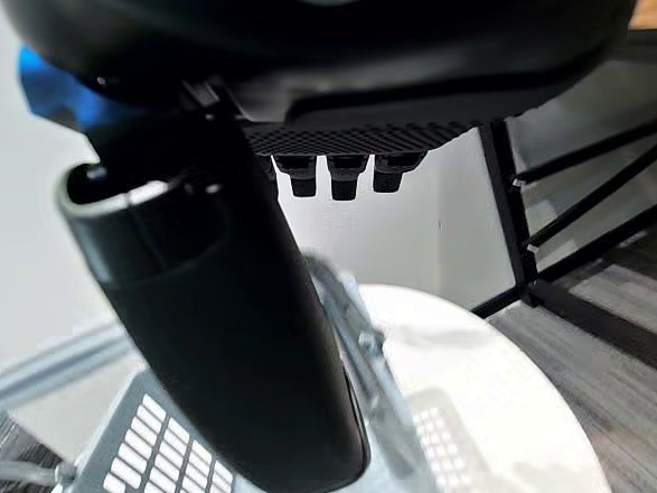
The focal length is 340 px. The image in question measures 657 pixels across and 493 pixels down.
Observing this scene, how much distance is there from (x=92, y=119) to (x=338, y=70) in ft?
0.12

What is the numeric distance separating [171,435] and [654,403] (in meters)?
0.83

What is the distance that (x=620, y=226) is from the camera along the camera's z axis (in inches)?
35.90

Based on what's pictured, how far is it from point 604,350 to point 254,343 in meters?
0.95

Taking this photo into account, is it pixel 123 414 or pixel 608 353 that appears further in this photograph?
pixel 608 353

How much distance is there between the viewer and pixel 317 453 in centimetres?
7.6

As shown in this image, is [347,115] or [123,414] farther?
[123,414]

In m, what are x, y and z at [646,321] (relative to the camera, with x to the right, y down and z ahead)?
(0.718, 0.168, 0.763)

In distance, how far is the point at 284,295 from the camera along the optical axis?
2.48 inches

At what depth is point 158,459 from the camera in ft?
0.98

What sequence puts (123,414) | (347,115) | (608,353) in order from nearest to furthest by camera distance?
(347,115) → (123,414) → (608,353)

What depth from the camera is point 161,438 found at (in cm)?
31.1

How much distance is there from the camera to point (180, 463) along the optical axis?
314mm

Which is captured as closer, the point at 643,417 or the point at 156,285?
the point at 156,285

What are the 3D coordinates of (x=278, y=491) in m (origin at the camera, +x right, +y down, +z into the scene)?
(-0.012, 0.059, 0.079)

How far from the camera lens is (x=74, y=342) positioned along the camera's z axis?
175 millimetres

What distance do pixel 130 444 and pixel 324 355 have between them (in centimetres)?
30.7

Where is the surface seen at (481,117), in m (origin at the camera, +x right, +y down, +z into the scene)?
(0.029, -0.025, 0.066)

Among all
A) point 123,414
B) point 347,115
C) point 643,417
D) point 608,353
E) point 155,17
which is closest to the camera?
point 155,17

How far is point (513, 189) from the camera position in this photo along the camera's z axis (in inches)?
30.29

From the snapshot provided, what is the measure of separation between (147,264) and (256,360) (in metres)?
0.03

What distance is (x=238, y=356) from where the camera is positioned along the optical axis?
0.06m
